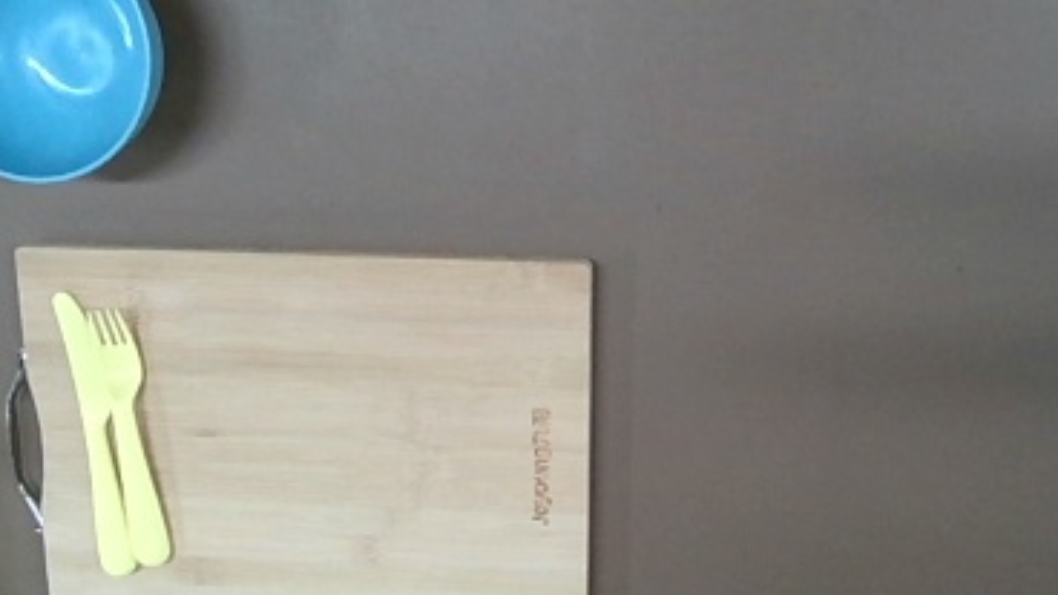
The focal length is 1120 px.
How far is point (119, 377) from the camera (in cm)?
63.9
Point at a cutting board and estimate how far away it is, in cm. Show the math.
Position in the image: (372, 449)
Edge pixels: (42, 446), (591, 460)
Size in pixels = sqrt((591 - 42)^2 + (460 - 446)^2) = 549 px
True size: about 32.7 cm
Distance = focal length * true size / size in pixels = 1120 * 32.7 / 549 = 66.7 cm
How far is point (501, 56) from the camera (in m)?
0.60
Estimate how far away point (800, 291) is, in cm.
61.8
